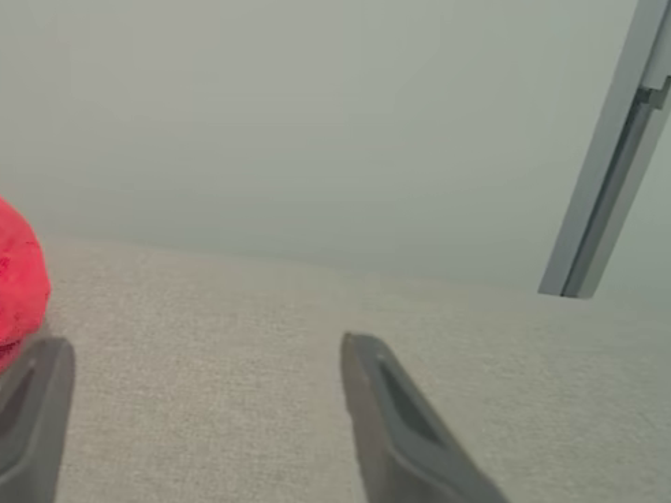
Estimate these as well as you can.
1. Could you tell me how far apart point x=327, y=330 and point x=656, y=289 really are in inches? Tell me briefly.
Straight-line distance, point x=327, y=330 to point x=656, y=289: 23.7 inches.
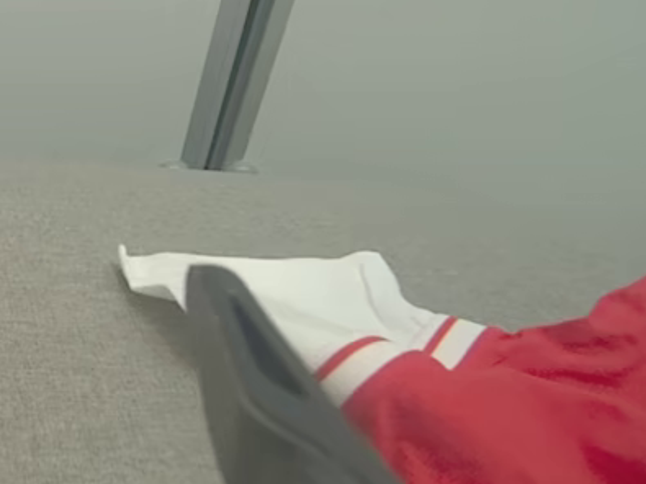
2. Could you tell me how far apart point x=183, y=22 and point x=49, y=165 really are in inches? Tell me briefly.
Straight-line distance, point x=183, y=22 to point x=49, y=165: 13.1 inches.
